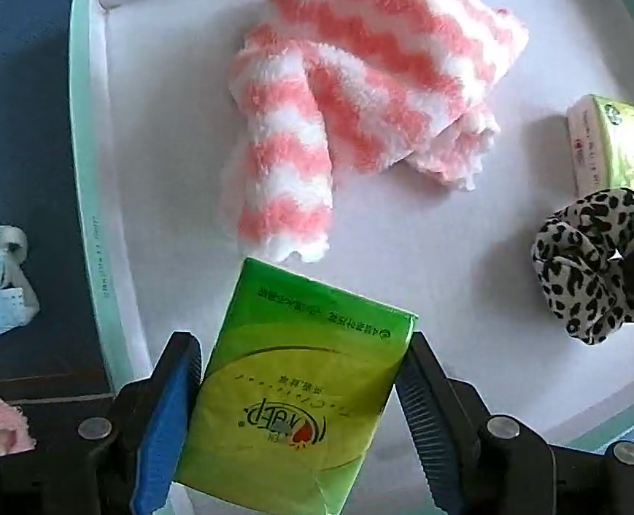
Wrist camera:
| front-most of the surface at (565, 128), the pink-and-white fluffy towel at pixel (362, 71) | the pink-and-white fluffy towel at pixel (362, 71) |
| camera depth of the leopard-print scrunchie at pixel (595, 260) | 0.148 m |
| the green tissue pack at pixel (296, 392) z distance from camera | 0.103 m |
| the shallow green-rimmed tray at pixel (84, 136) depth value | 0.131 m |
